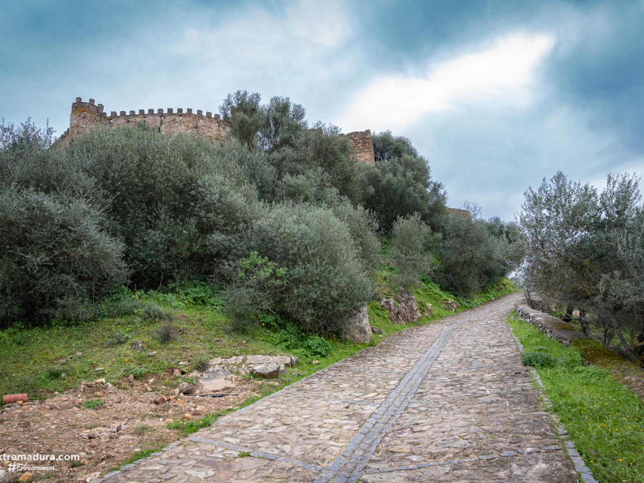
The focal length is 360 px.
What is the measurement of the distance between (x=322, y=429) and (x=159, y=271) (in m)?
9.78

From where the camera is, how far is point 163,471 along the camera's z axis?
426 centimetres

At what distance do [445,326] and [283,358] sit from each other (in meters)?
10.3

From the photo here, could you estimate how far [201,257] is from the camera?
46.0ft

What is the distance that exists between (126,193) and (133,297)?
13.7 ft

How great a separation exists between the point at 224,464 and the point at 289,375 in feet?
15.1

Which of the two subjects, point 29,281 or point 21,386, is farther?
point 29,281

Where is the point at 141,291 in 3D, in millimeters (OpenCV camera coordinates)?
(-5798, 1594, 11539)

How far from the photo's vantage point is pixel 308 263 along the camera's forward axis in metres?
11.6

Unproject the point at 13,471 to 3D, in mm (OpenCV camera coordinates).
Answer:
(-3515, 2616, 4059)

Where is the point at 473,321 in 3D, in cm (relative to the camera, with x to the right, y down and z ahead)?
(729, 386, 1773)

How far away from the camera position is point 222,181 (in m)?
14.2

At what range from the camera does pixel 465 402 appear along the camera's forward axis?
6.57 metres

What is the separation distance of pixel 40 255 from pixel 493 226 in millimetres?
41094

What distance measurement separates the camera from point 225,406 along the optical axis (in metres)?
6.83

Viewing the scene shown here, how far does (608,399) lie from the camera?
5953mm

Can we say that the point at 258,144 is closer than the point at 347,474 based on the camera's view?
No

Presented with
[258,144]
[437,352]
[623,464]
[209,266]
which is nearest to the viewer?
[623,464]

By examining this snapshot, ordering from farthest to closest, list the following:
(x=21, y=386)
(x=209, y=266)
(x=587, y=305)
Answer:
1. (x=209, y=266)
2. (x=587, y=305)
3. (x=21, y=386)

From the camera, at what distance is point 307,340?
11.3 metres

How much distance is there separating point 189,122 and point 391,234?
64.7 ft

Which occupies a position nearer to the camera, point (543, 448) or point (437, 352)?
point (543, 448)

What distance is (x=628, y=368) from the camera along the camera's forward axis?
7541 millimetres
